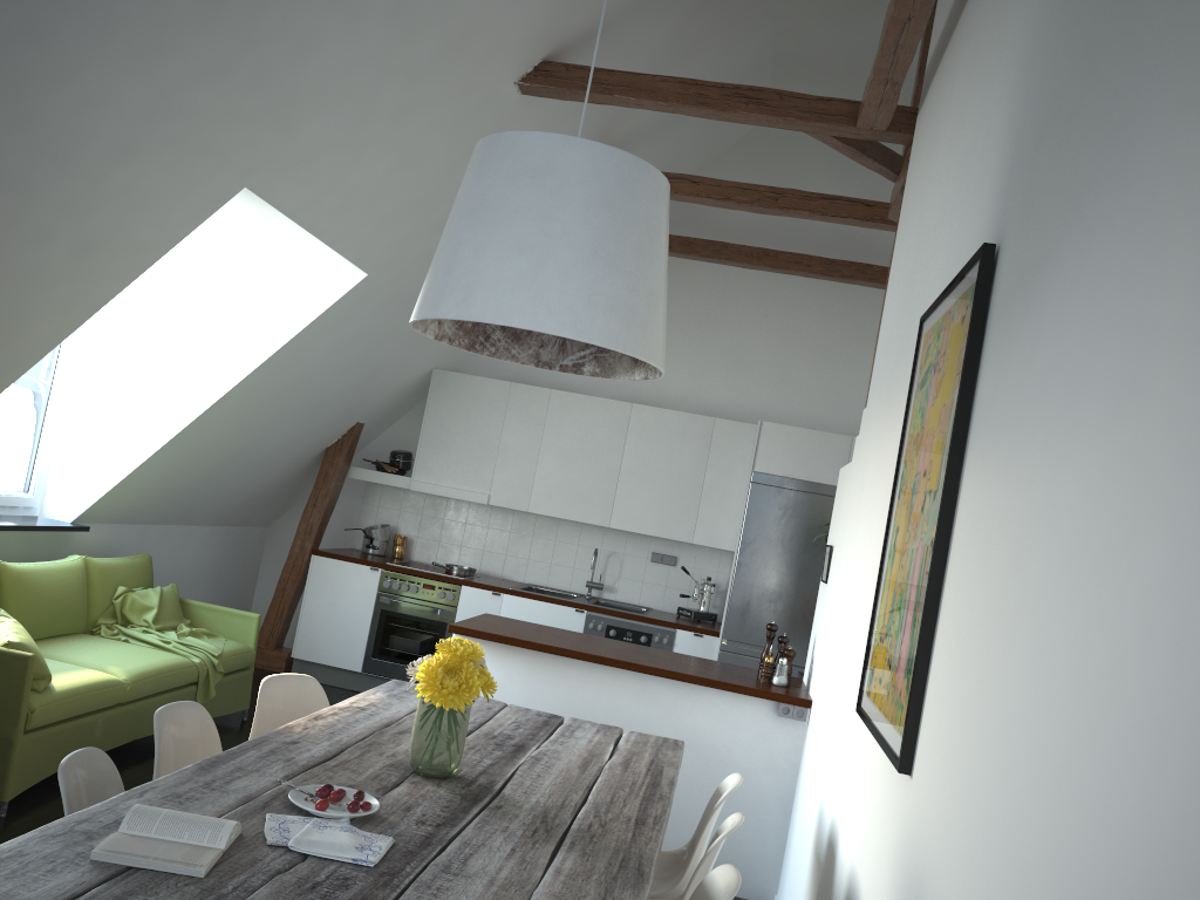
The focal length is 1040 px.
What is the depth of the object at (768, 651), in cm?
497.7
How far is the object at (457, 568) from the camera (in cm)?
761.8
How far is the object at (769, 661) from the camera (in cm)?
489.4
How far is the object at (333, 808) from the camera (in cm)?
235.6
